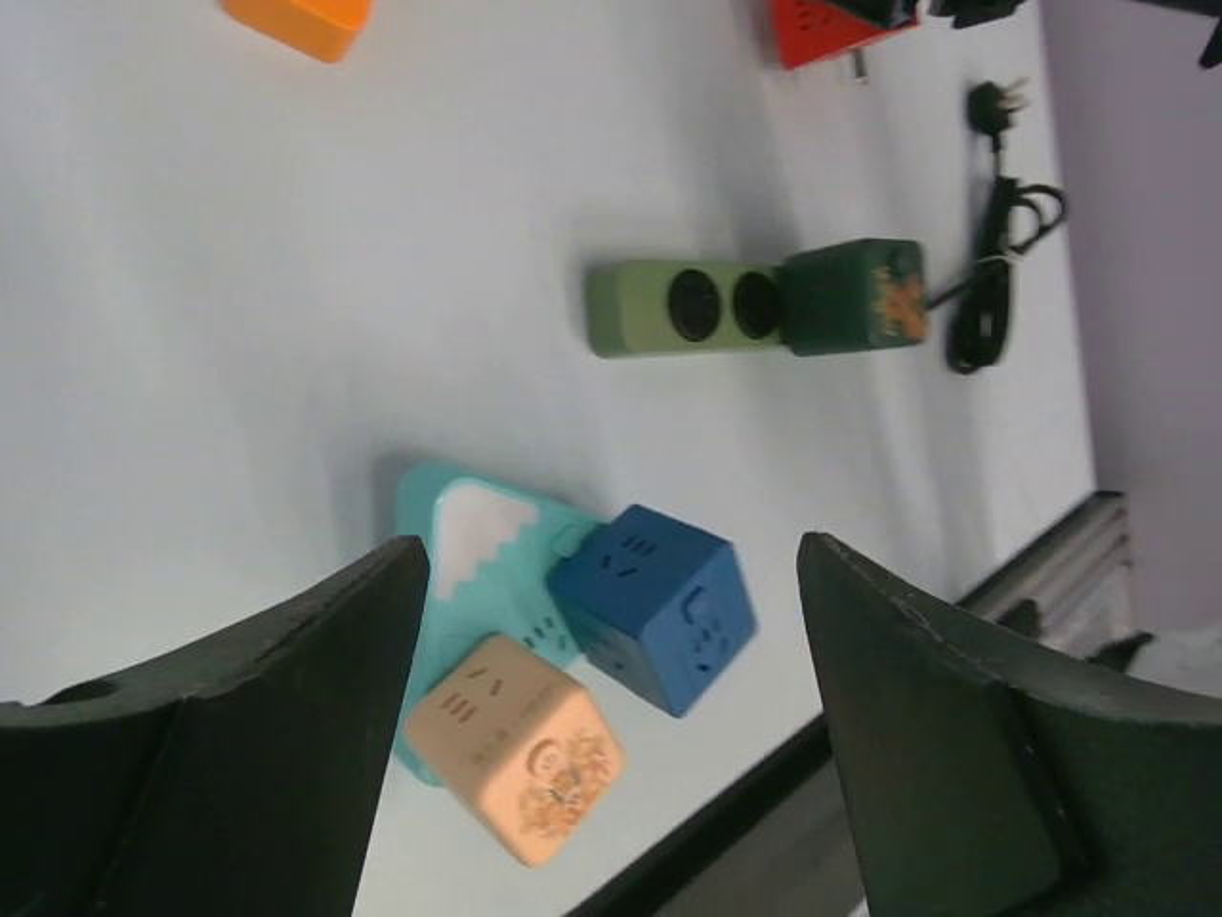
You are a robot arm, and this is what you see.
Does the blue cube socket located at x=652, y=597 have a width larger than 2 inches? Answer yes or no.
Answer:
yes
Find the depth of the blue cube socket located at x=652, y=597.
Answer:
11.7 inches
